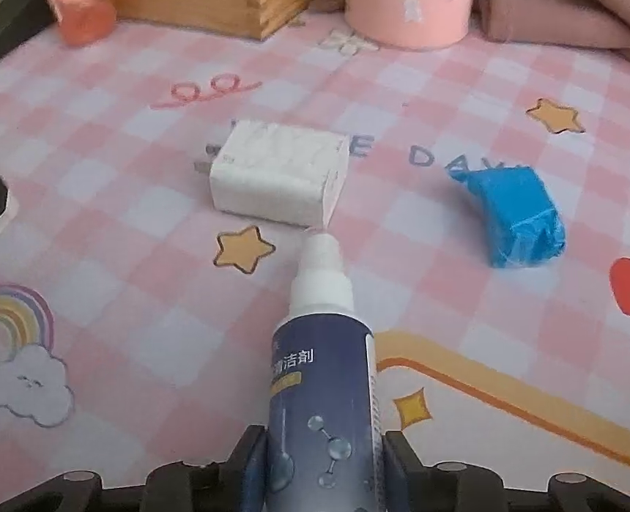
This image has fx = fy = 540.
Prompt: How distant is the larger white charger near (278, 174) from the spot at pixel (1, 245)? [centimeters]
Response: 13.9 cm.

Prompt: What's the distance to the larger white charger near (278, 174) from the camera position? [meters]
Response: 0.217 m.

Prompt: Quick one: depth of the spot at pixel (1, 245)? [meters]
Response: 0.233 m.

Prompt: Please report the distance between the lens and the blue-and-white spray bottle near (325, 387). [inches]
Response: 5.0 in.

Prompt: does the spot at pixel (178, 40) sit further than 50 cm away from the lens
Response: No.

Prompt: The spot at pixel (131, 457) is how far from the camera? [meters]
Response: 0.169 m.

